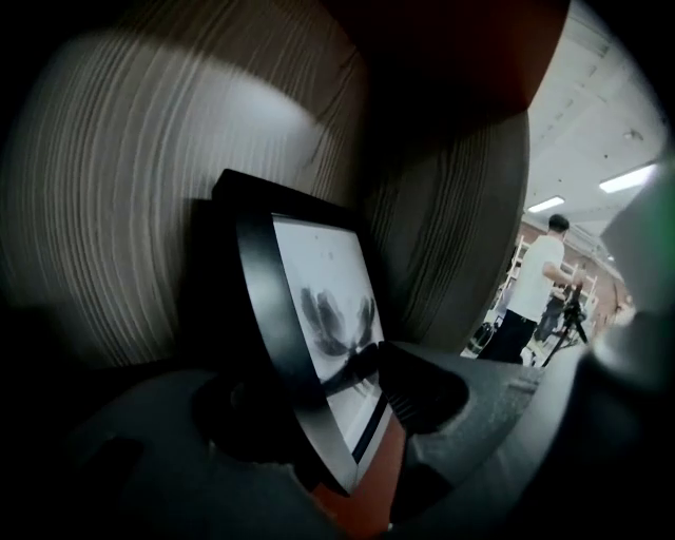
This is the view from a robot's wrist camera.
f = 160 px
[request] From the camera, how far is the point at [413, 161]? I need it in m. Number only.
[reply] 0.109
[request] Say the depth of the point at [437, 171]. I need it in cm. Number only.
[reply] 10.0
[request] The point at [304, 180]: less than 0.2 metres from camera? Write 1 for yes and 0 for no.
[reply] 1
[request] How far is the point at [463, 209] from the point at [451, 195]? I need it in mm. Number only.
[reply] 13
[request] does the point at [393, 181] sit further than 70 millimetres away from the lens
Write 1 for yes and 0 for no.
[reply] 1
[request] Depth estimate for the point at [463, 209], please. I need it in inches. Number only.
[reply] 3.8
